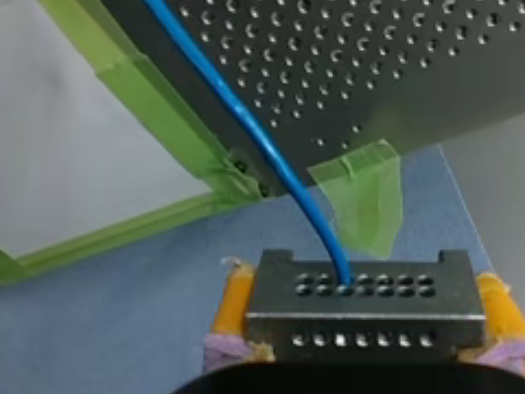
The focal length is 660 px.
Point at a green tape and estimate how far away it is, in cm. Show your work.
Position in the image: (359, 178)
Endpoints: (349, 153), (391, 247)
Size in pixels = sqrt((391 - 349)^2 + (247 - 153)^2) = 103 px
Physical size ≈ 7.9 cm
Depth = focal length * physical size / size in pixels = 660 * 7.9 / 103 = 50.6 cm
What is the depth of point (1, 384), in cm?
75.8
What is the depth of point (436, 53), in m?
0.426
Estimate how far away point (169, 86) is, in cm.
46.3
